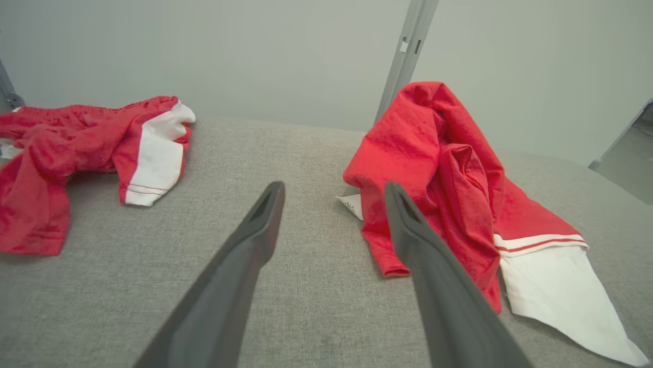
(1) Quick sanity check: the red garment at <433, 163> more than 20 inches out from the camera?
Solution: no
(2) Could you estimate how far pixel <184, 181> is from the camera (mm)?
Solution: The camera is 252 millimeters from pixel <184, 181>.
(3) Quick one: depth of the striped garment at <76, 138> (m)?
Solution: Depth: 0.198 meters.
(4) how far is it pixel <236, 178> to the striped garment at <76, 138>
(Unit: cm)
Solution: About 13.5 centimeters, straight-line.
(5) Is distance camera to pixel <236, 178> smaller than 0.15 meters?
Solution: no
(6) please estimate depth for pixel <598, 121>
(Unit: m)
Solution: Its depth is about 0.895 meters.
